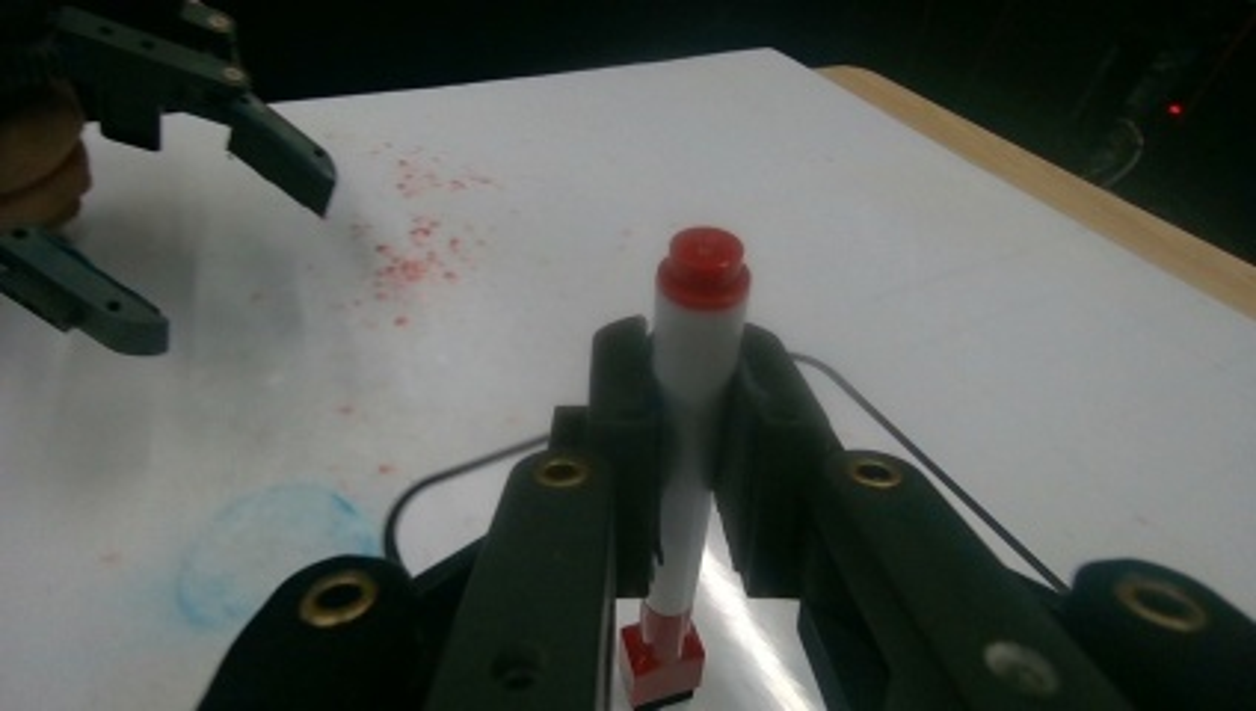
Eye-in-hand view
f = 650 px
If the photo is rotated 90 degrees clockwise, which ends up farther right: the blue scribbled circle or the red cap at pixel <703, 274>? -> The red cap.
With focus locked on the blue scribbled circle, does the red cap at pixel <703, 274> sit behind the focus or in front of the focus? -> In front of the focus.
From the camera's view, the blue scribbled circle is on which side of the red cap at pixel <703, 274>: left or right? -> Left.
If the red cap at pixel <703, 274> tows the blue scribbled circle behind it, which way is the pair heading in the image, right or left? -> Right.
If a depth image from this camera shows near things brighter, would the red cap at pixel <703, 274> appear brighter than the blue scribbled circle? -> Yes.
